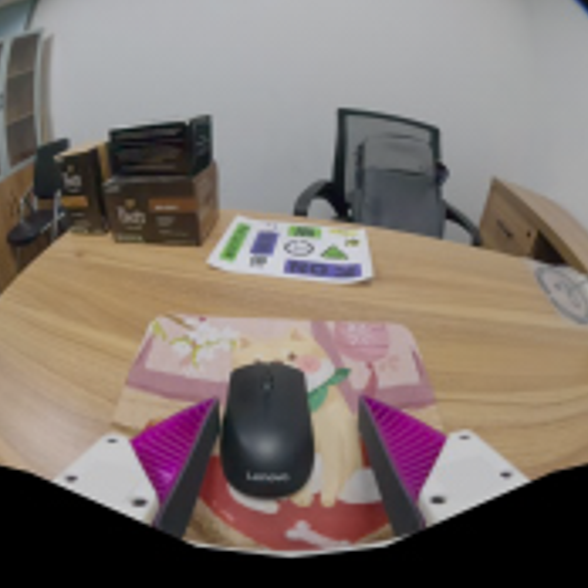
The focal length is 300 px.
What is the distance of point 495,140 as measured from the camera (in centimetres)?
116.5

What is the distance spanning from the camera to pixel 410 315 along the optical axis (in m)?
0.307

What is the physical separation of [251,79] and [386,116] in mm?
746

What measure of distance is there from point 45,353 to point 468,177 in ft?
5.965

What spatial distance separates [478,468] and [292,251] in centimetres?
34.4

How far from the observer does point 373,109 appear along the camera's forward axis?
4.053 ft

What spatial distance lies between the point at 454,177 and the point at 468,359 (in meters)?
1.496

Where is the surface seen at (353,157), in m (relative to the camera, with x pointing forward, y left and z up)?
(1.005, -0.222, 0.509)

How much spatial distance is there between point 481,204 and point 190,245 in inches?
66.34

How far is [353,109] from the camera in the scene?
96.2 centimetres

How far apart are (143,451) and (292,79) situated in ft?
5.156

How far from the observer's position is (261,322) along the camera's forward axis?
0.284 metres

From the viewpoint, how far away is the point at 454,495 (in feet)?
0.205

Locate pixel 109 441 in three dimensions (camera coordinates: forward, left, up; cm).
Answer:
(9.0, 7.3, -5.9)

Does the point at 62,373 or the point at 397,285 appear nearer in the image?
the point at 62,373

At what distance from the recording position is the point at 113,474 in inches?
2.76

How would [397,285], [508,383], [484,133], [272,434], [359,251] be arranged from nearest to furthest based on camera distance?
1. [272,434]
2. [508,383]
3. [397,285]
4. [359,251]
5. [484,133]

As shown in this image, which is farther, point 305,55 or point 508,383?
point 305,55

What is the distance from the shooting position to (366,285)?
0.345 m

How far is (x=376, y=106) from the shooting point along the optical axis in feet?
4.003

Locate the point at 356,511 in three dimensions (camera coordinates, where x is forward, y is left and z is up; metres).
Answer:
(0.152, -0.042, -0.144)

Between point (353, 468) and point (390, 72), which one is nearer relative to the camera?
point (353, 468)

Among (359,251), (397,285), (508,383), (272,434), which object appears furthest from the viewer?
(359,251)
